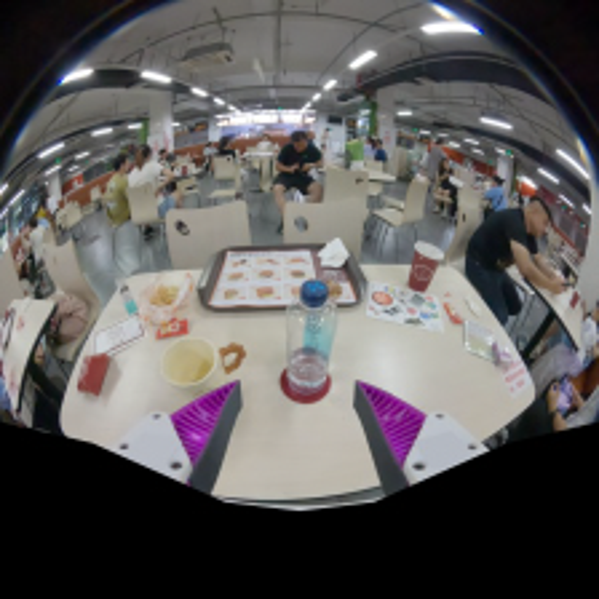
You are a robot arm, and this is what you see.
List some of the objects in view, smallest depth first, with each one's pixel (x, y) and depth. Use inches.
clear plastic water bottle: [311, 322]; 10.5 in
red ketchup packet: [172, 327]; 18.7 in
clear plastic water bottle: [129, 303]; 19.1 in
red paper cup: [426, 258]; 21.3 in
red ketchup packet: [453, 314]; 21.4 in
brown serving tray: [351, 274]; 25.1 in
white crumpled napkin: [335, 255]; 26.7 in
smartphone: [183, 228]; 31.9 in
beige chair: [217, 228]; 33.0 in
beige chair: [330, 220]; 33.9 in
beige chair: [466, 223]; 48.2 in
beige chair: [343, 185]; 64.9 in
beige chair: [389, 217]; 75.9 in
beige chair: [225, 169]; 117.7 in

